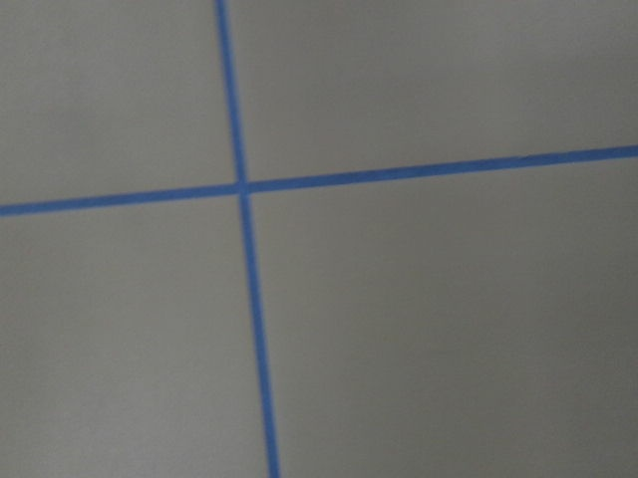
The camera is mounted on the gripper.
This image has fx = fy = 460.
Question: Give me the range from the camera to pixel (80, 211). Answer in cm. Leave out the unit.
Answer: 39.0

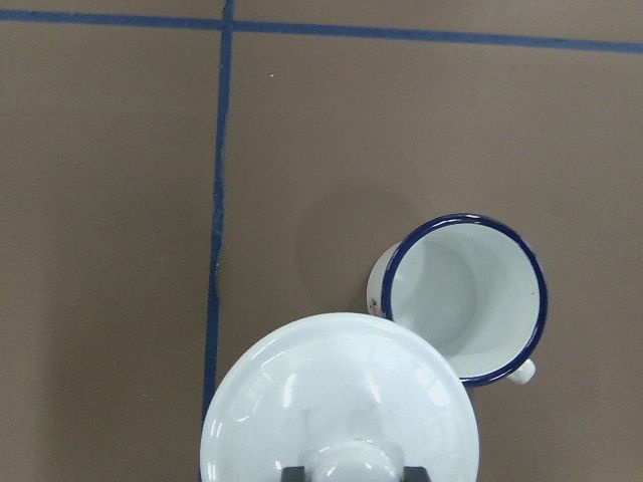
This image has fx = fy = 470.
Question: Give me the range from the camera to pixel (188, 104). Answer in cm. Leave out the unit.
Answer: 39.8

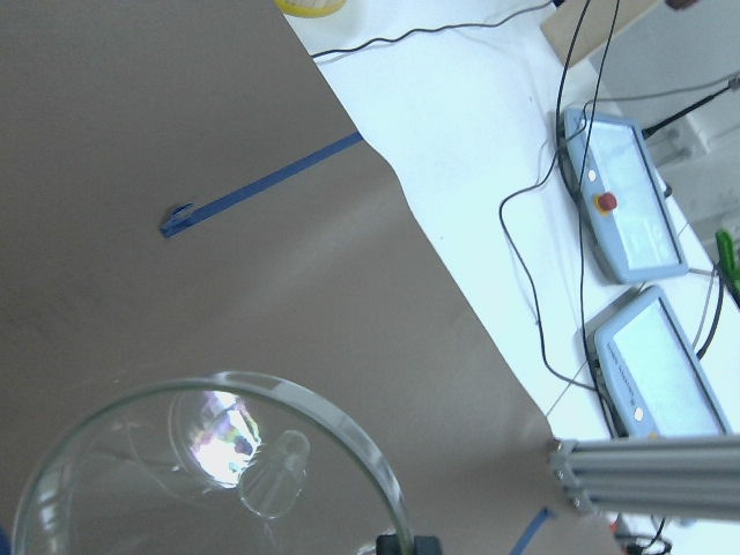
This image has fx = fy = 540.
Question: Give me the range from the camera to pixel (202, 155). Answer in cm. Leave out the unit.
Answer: 45.3

